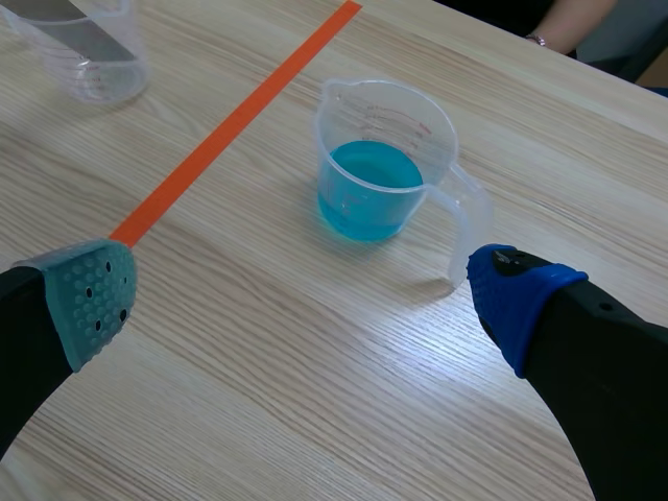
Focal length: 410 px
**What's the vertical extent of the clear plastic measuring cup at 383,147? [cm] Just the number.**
8.5

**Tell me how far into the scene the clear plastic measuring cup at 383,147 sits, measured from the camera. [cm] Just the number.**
32.3

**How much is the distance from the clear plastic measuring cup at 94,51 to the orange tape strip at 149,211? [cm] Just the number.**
12.8

